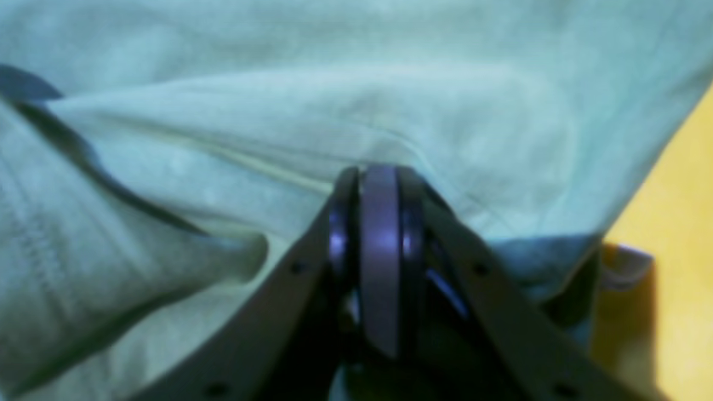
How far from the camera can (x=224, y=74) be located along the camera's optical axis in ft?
0.429

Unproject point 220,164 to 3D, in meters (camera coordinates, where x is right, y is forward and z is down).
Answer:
(-0.036, 0.127, -0.009)

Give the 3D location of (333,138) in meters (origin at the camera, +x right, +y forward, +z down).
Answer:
(-0.006, 0.121, -0.016)

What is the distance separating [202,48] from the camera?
5.17 inches

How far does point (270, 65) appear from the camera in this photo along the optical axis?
0.129 meters

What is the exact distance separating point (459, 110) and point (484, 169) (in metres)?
0.016

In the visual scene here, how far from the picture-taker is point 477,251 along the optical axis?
0.283 feet

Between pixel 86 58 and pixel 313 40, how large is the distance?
0.214 feet

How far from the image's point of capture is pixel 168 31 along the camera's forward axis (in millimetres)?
132

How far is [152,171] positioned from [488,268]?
0.304ft

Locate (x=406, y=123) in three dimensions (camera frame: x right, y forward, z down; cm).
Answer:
(1.3, 11.9, -1.9)

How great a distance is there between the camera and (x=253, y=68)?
130 millimetres

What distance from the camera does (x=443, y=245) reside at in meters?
0.088

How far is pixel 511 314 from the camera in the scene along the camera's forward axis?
0.232 ft

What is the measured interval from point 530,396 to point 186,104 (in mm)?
110

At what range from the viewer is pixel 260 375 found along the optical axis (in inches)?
2.37
